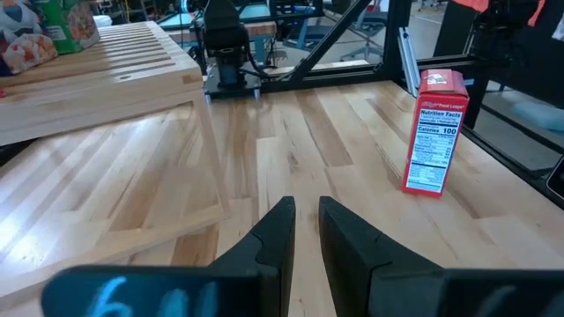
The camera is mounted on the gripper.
Vertical direction from the tool axis to the green cereal box at (67, 13) in wrist view:
Up
the green cereal box at (67, 13) camera distance:
0.297m
the green cereal box at (67, 13) horizontal offset from tool tip:
0.239m left
